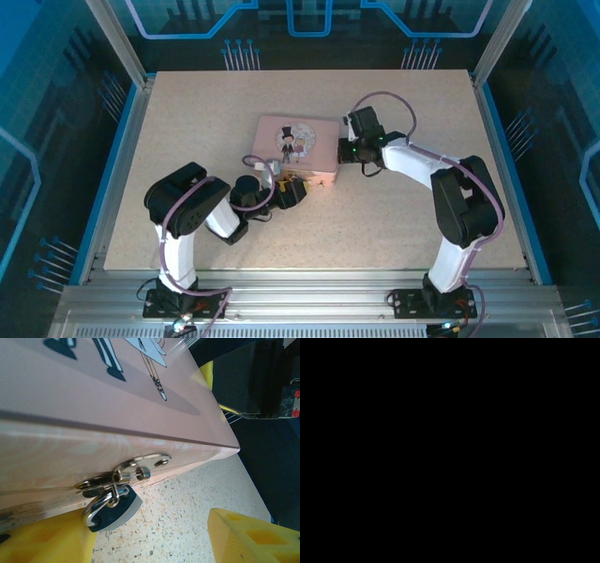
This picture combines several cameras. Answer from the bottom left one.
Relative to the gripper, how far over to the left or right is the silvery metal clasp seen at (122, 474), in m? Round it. Left by 0.01 m.
